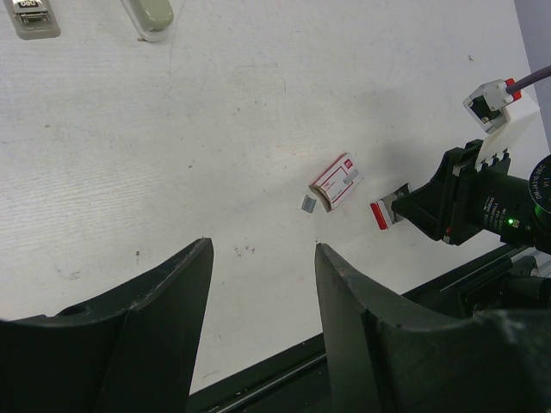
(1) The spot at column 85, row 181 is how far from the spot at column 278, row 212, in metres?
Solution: 0.191 metres
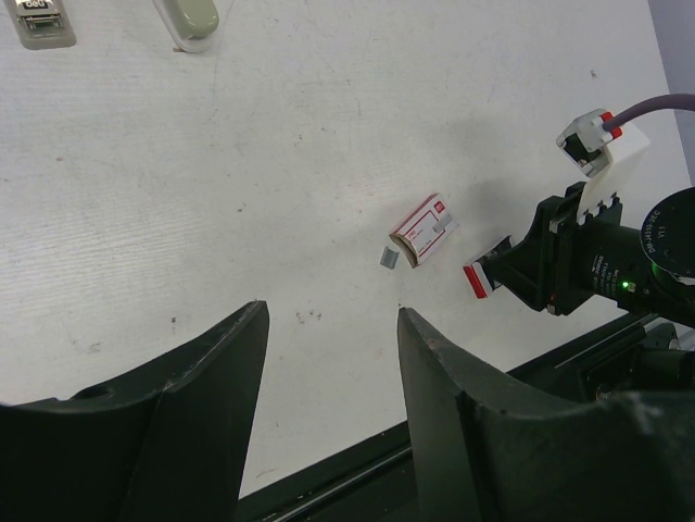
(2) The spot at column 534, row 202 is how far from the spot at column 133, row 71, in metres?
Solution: 0.421 metres
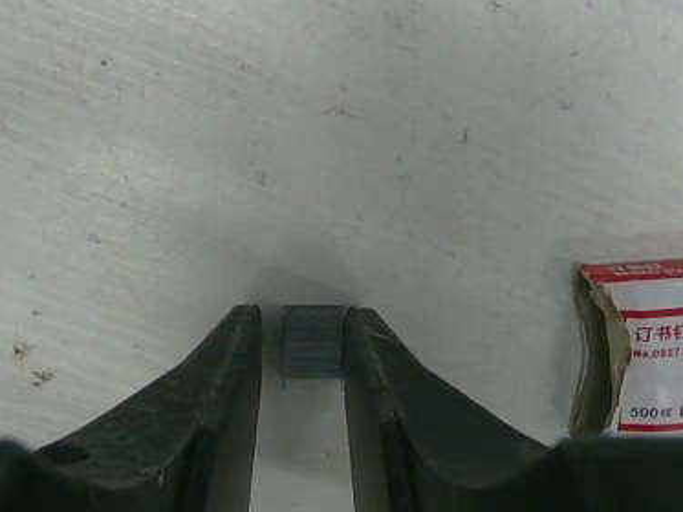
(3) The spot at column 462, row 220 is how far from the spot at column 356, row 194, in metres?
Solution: 0.022 metres
